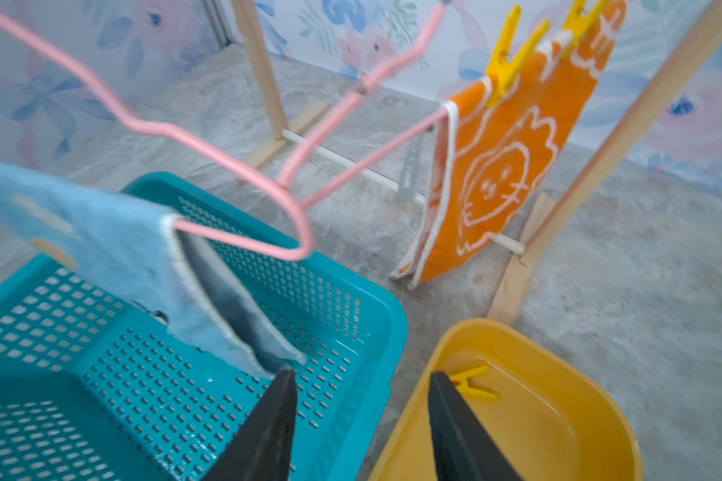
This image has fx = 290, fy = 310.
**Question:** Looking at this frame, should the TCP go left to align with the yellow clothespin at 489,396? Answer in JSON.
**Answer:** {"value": false}

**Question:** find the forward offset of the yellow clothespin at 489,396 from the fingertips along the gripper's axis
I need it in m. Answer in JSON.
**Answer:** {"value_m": 0.128}

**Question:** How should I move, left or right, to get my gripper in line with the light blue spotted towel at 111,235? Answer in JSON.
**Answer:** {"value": "left"}

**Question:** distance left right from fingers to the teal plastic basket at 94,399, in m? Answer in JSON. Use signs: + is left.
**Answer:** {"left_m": 0.299}

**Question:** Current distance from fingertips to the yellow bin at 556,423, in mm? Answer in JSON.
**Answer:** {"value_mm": 299}

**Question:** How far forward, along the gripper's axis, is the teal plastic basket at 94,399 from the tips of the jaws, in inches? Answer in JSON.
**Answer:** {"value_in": 5.4}

